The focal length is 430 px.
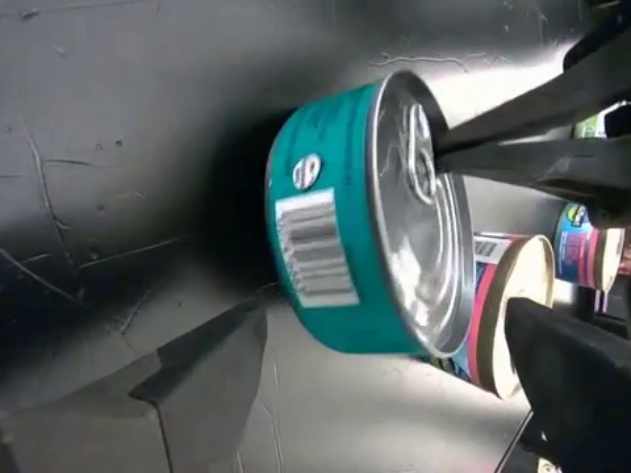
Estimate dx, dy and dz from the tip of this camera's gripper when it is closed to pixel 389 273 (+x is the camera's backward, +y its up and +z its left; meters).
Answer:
(0.000, 0.011, 0.000)

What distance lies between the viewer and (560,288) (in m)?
0.420

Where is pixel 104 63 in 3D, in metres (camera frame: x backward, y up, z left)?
(-0.102, 0.040, 0.049)

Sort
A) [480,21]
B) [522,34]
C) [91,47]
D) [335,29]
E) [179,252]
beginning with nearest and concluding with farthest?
[91,47]
[179,252]
[335,29]
[480,21]
[522,34]

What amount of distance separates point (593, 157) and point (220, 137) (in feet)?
0.399

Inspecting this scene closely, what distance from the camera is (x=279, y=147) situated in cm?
12.4

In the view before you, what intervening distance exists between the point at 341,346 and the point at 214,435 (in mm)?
56

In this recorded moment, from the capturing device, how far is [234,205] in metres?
0.133

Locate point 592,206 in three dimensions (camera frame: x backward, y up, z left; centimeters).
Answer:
(-15.0, 1.1, -10.3)

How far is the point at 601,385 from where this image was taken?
0.221ft

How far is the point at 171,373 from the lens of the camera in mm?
66

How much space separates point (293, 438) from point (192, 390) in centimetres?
11.4

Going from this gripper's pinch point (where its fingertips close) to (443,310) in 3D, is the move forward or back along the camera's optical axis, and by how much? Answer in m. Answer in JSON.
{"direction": "forward", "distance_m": 0.030}

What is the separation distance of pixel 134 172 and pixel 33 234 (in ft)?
0.085

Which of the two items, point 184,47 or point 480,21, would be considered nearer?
point 184,47

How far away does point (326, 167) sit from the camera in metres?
0.112

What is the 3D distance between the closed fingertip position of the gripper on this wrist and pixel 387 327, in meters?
0.008

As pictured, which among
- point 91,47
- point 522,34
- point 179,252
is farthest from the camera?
point 522,34

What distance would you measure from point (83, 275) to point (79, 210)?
0.051 ft

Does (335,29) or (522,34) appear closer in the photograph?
(335,29)

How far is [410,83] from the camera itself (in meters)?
0.136

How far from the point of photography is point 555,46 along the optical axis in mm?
311

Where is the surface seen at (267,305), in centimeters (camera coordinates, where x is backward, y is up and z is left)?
(-14.7, -2.4, 1.6)

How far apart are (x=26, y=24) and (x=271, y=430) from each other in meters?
0.139

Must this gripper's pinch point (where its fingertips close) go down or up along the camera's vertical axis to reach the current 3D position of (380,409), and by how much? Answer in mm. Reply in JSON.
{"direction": "down", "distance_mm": 66}

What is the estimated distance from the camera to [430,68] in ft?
0.644

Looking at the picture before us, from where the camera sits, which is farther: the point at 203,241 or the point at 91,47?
the point at 203,241
